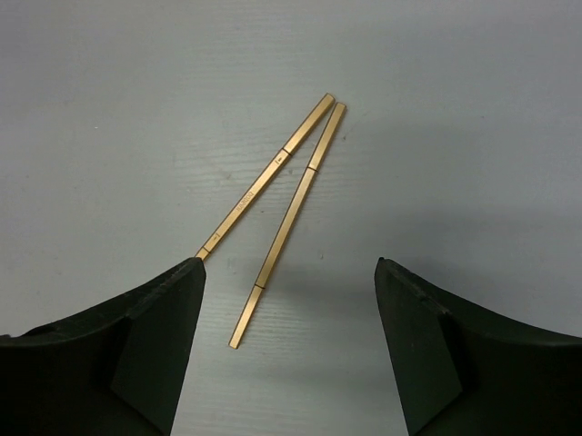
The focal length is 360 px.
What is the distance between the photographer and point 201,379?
215 millimetres

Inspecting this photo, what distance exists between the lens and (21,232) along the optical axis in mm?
229

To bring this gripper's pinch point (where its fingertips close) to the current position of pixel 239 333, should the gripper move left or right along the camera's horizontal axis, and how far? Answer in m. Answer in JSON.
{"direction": "left", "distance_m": 0.028}

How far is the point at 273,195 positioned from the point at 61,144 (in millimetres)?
140

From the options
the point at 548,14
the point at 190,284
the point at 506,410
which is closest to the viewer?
the point at 506,410

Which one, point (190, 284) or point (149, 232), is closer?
point (190, 284)

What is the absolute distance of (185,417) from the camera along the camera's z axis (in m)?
0.217

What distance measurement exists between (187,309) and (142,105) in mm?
146

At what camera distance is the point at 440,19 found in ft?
0.642

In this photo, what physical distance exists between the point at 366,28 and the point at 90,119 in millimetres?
175

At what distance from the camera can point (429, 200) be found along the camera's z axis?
0.648 feet

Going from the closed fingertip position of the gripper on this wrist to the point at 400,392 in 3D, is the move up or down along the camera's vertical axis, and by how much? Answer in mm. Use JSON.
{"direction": "down", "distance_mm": 37}

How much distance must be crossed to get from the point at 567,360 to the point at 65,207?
253 millimetres

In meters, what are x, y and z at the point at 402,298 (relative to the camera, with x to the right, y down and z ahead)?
(0.036, 0.026, 0.112)

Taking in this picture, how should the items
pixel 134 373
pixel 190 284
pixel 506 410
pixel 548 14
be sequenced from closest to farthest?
pixel 506 410
pixel 134 373
pixel 190 284
pixel 548 14

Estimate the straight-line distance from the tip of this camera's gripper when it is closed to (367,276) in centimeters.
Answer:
7.1

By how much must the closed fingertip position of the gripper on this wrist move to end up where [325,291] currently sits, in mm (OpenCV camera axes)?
(21, 22, 56)

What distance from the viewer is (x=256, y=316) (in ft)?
0.690

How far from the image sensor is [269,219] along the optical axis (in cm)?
20.9

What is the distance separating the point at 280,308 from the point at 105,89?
0.564 feet

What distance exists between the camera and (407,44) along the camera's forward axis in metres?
0.198

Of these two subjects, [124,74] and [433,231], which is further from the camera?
[124,74]

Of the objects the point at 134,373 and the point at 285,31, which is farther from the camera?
the point at 285,31

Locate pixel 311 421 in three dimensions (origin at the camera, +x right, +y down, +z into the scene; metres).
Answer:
(0.014, 0.119, 0.207)

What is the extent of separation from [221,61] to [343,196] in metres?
0.108

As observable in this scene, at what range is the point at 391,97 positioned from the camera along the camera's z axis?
0.199m

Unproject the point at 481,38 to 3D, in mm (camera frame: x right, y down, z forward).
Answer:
(106, -97, 193)
